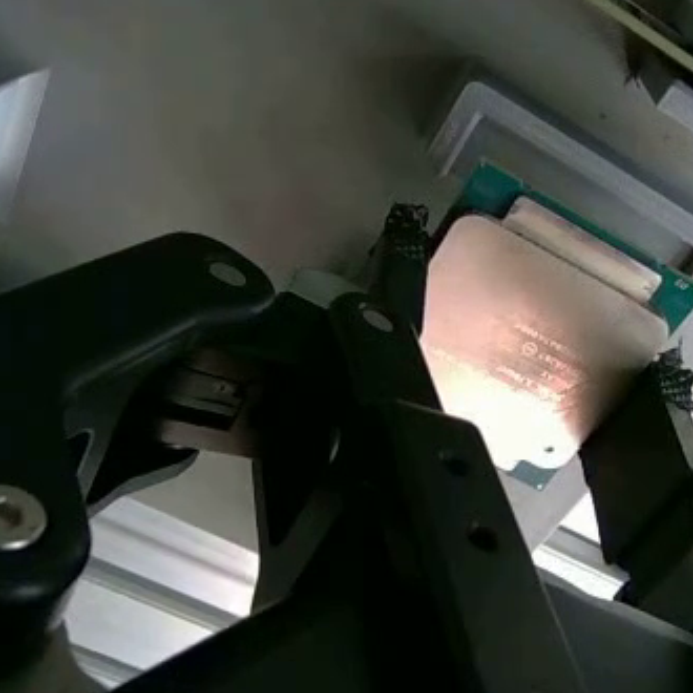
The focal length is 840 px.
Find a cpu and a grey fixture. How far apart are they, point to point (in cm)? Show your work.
Cpu: pixel (517, 353), depth ~ 14.3 cm
Grey fixture: pixel (215, 59), depth ~ 15.0 cm
Offset in the image plane ~ 7.6 cm
Depth offset = 15.0 - 14.3 = 0.7 cm
Distance = sqrt(offset in the image plane**2 + depth offset**2) = sqrt(7.6**2 + 0.7**2) = 7.6 cm
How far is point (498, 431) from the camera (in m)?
0.148
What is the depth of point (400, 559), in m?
0.078
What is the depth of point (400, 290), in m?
0.127
